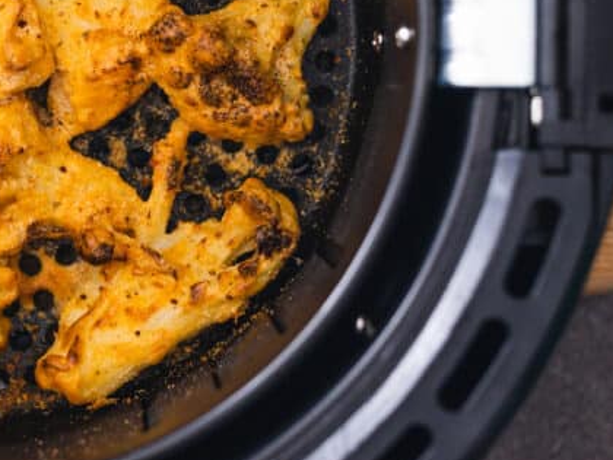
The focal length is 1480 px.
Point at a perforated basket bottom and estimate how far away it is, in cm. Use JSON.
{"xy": [143, 123], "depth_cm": 39.2}
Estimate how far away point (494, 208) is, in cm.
31.6
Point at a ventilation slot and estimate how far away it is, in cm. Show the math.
Location: (531, 248)
Endpoints: (514, 297), (550, 200)
Apparent size = √((550 − 514)² + (297 − 200)²) = 103 px
Real size ≈ 2.2 cm
Depth = focal length × real size ÷ apparent size = 1480 × 2.2 ÷ 103 = 31.6 cm
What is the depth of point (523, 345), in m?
0.314
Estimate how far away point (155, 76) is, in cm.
37.6
